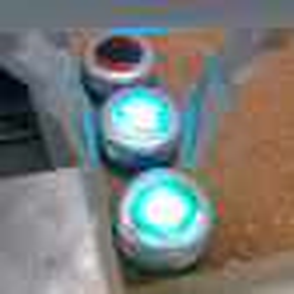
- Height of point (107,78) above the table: 3 centimeters
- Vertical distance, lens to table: 26 centimeters
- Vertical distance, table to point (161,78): 0 centimeters
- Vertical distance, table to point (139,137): 4 centimeters
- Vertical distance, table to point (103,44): 4 centimeters
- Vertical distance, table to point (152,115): 4 centimeters
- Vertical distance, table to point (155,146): 3 centimeters
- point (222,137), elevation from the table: 0 centimeters
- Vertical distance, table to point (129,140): 4 centimeters
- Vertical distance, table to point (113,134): 4 centimeters
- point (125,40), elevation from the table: 4 centimeters
